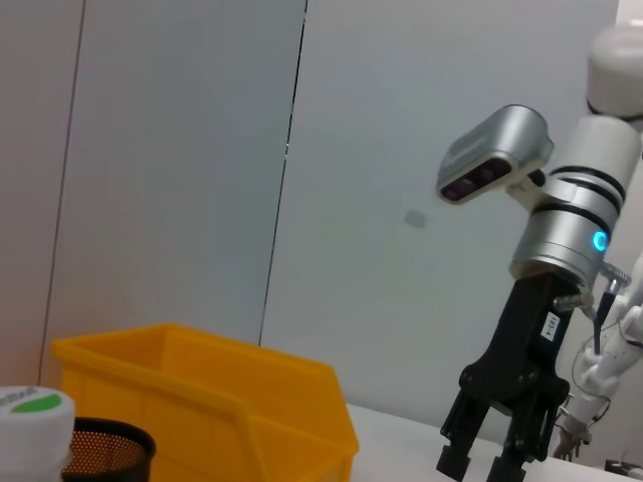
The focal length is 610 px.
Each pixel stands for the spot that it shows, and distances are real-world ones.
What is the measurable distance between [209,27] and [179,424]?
0.421 meters

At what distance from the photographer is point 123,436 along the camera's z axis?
380 mm

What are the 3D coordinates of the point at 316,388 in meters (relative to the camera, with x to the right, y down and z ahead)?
(0.002, 0.124, 0.525)

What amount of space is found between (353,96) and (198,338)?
0.425 m

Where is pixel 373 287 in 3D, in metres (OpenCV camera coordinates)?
(0.080, 0.061, 0.839)

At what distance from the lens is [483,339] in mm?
793

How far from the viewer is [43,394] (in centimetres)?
20.0

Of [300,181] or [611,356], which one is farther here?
[611,356]

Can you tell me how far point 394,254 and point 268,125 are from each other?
0.243m

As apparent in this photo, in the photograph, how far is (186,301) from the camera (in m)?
0.696

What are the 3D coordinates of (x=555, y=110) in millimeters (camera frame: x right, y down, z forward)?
(295, -164, 760)

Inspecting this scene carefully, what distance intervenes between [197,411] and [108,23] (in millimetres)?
329

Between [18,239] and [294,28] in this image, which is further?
[294,28]

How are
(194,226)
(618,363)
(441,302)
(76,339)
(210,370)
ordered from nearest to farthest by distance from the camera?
1. (76,339)
2. (210,370)
3. (194,226)
4. (441,302)
5. (618,363)

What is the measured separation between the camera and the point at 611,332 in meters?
1.861

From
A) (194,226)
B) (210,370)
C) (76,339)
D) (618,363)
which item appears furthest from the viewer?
(618,363)

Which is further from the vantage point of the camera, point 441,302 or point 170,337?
point 441,302

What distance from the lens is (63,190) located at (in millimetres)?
501

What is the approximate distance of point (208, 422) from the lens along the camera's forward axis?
16.57 inches

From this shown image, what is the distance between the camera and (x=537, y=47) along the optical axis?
76.6 centimetres

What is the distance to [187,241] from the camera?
2.220ft

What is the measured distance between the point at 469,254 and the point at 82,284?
18.87 inches

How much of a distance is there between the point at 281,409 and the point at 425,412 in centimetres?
34.1
